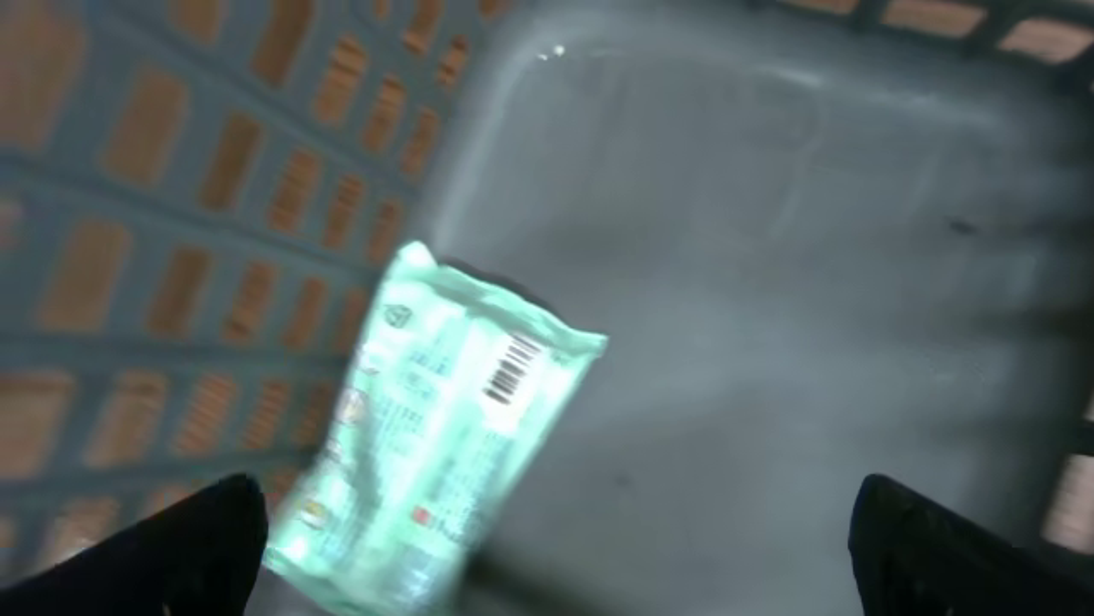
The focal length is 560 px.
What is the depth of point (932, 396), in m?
0.184
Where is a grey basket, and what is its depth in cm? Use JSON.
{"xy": [154, 189], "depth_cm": 13.7}
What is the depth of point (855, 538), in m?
0.088
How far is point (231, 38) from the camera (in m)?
0.139
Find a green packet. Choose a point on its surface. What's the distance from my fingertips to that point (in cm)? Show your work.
Where the fingertips would meet: at (543, 506), depth ≈ 9.5 cm
Green packet: at (447, 426), depth ≈ 20.1 cm
Ahead = object depth - fingertip depth = 20.1 - 9.5 = 10.6 cm
Right of the fingertips ≈ -3.6 cm
Down from the fingertips ≈ 0.9 cm
Total distance = √(ahead² + right² + down²) = √(10.6² + (-3.6)² + 0.9²) = 11.2 cm
